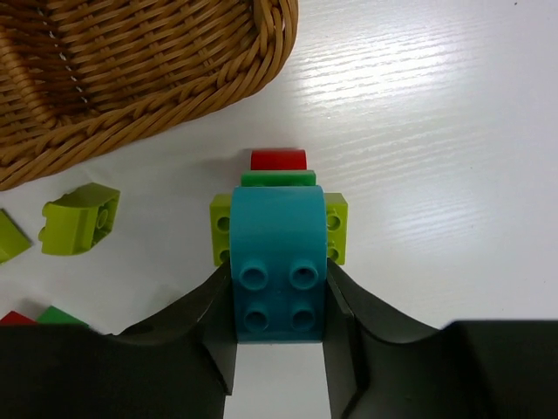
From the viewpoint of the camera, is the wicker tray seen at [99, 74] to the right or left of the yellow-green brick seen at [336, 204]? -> Left
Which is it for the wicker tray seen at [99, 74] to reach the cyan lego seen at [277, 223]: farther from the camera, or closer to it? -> Closer
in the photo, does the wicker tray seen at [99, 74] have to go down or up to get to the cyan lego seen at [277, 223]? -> Down
